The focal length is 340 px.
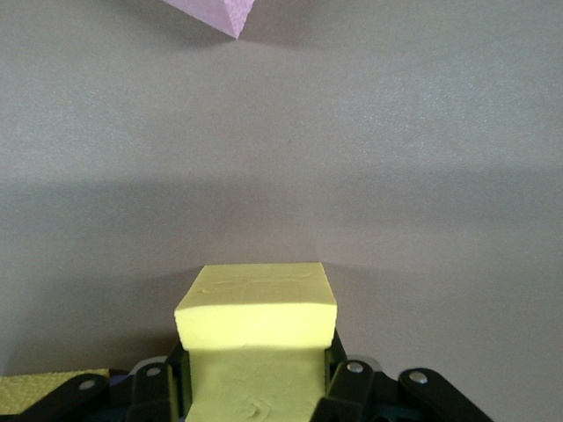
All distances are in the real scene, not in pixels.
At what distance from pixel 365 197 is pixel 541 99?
0.102 m

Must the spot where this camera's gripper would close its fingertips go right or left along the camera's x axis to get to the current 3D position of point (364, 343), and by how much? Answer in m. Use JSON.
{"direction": "right", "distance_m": 0.056}

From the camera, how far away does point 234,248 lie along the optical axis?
180mm

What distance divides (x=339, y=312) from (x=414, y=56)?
0.138 meters

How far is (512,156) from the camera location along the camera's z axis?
17.7cm

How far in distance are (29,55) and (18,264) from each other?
10.6cm

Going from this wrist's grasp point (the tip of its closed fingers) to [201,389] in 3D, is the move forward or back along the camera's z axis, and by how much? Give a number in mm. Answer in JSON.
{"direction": "back", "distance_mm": 38}

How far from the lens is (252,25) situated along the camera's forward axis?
164mm

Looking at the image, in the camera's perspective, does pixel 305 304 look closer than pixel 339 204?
Yes

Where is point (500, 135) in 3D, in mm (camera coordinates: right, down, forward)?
(112, -40, 175)

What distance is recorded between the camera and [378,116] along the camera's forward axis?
172mm

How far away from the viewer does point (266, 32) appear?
0.540 ft

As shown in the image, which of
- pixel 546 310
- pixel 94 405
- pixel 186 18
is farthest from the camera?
pixel 546 310

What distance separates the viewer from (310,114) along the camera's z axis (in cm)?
17.1

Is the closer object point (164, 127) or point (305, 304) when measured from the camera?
point (305, 304)

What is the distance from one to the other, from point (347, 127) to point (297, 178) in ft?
0.118

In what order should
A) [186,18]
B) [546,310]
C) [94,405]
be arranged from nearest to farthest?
1. [94,405]
2. [186,18]
3. [546,310]

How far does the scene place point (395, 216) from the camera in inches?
7.08

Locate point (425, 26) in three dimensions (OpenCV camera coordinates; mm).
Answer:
(70, -91, 166)

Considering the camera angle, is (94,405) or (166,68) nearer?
(94,405)

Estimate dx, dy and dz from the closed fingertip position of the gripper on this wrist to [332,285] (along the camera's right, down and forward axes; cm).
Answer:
(3.8, -2.0, 2.1)

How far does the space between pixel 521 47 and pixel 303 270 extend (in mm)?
155

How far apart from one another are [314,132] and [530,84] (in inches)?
4.44

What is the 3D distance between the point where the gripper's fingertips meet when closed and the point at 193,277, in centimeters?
4.8

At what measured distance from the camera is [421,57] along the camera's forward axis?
0.550 feet

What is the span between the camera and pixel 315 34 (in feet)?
0.542

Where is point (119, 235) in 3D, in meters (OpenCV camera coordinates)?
(-0.086, 0.012, 0.178)
